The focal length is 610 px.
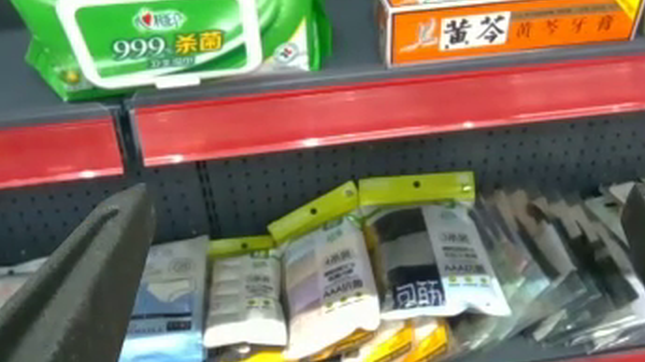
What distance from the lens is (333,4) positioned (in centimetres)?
52.3

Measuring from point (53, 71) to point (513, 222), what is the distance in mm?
606

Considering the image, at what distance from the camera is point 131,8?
37.5 centimetres

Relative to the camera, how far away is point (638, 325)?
69.9 centimetres

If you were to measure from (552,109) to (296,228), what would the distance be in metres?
0.438

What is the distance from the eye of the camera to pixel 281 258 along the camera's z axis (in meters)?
0.817

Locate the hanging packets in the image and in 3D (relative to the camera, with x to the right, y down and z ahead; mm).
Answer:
(359, 273), at (43, 111, 724)

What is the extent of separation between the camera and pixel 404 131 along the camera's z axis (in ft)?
1.446

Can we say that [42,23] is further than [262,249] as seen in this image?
No

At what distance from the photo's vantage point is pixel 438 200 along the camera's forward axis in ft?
2.652

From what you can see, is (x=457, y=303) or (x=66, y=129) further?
(x=457, y=303)

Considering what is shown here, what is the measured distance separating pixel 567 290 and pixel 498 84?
0.386m

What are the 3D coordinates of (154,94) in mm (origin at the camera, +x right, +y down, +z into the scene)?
(-114, -57, 423)

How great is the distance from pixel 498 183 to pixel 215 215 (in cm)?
40.6

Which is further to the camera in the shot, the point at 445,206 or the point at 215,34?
the point at 445,206

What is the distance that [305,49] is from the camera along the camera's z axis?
42.5cm

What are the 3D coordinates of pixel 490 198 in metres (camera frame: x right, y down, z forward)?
(0.235, 0.027, 0.864)

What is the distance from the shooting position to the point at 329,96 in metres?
0.430
